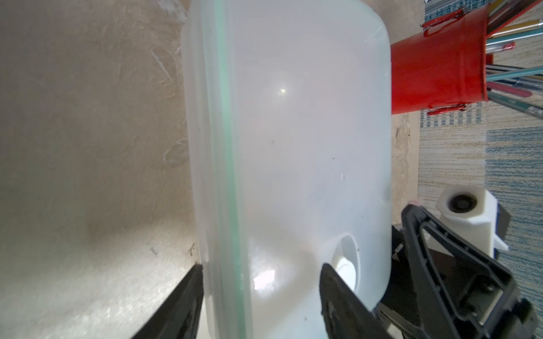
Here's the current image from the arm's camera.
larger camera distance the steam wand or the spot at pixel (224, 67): Not in view.
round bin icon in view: False.
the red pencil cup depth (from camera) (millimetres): 210
